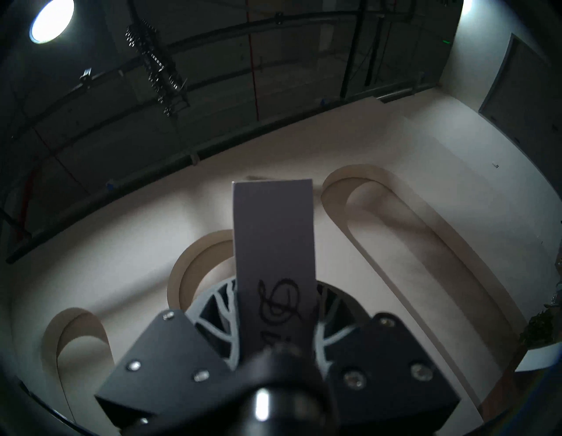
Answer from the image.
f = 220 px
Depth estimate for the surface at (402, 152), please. 1991mm.
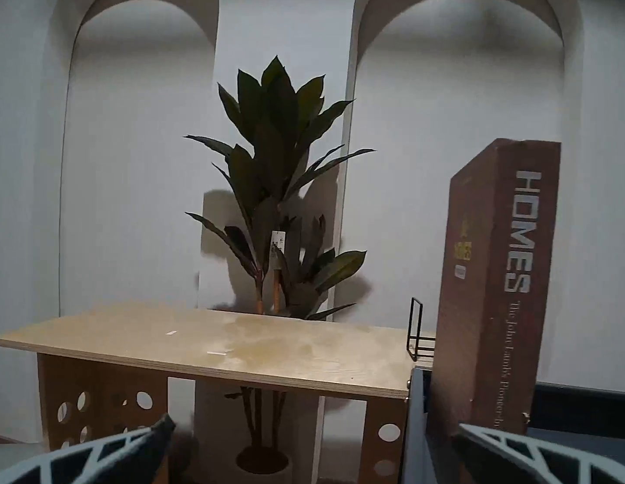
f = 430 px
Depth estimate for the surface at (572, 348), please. 1358mm.
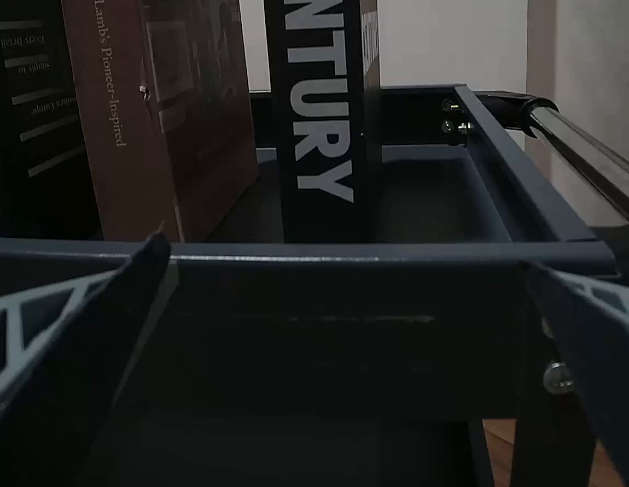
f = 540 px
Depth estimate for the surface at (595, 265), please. 151mm.
